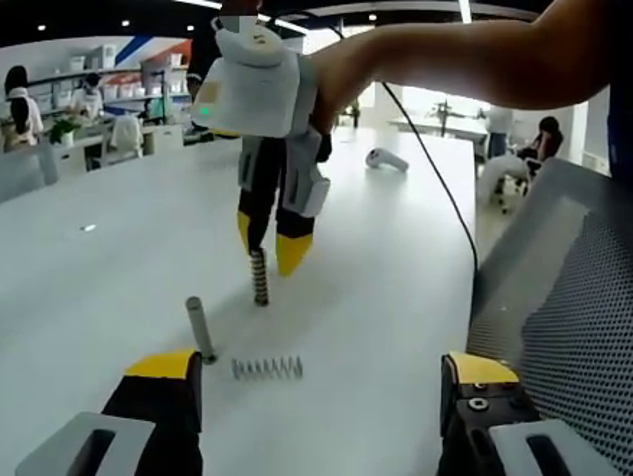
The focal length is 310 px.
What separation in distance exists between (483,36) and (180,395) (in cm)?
30.9

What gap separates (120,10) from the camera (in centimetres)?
322.0

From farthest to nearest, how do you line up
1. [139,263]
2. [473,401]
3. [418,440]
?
[139,263] > [418,440] > [473,401]

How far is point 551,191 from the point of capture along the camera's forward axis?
0.25m

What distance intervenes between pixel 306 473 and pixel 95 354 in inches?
7.92

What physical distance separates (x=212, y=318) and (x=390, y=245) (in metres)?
0.25

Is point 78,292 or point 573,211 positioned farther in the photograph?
point 78,292

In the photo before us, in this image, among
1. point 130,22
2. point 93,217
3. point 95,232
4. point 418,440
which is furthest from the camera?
point 130,22

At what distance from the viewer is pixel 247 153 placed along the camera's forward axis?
26.4 cm

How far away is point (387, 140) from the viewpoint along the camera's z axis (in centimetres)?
143.6

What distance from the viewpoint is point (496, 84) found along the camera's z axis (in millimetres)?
211

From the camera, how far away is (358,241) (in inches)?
16.51

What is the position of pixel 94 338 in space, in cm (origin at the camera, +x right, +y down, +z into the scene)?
(-21.0, 9.9, 22.2)

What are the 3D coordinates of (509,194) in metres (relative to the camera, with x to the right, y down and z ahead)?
(2.507, -0.532, 3.373)

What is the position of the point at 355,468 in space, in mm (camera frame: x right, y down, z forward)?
(21, 138, 143)

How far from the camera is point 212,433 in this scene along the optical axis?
0.16 metres

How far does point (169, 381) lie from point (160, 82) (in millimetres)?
4654

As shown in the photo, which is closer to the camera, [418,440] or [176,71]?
[418,440]

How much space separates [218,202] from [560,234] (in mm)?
553

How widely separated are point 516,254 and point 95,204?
31.25 inches

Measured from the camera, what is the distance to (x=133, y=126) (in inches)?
91.59

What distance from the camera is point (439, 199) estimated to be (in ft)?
1.96

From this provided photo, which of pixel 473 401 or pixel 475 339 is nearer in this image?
pixel 473 401
